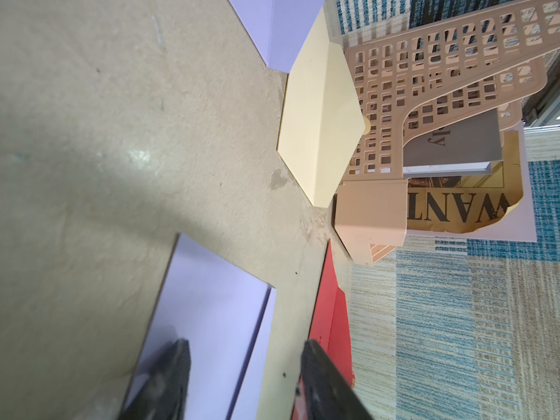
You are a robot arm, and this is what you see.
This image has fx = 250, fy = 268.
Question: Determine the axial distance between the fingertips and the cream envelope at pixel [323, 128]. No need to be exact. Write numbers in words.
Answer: twenty centimetres

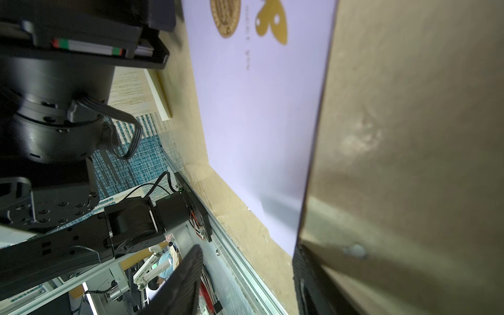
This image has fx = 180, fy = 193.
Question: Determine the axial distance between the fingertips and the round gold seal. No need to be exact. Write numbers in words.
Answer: four centimetres

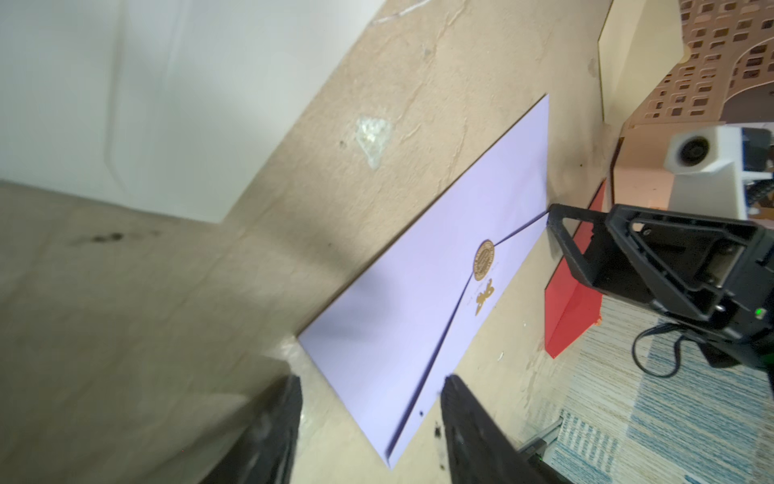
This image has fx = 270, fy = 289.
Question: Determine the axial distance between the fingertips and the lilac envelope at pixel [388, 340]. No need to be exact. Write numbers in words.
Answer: three centimetres

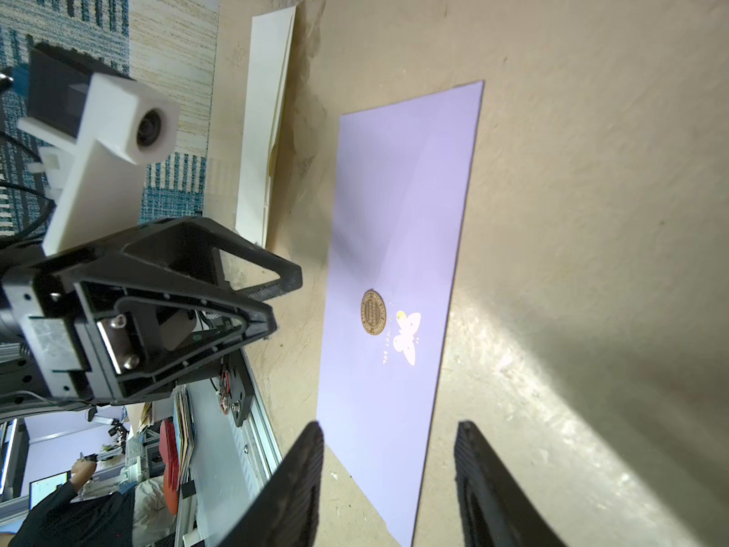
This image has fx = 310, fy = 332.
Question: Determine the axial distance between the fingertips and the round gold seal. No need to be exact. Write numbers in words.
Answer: nine centimetres

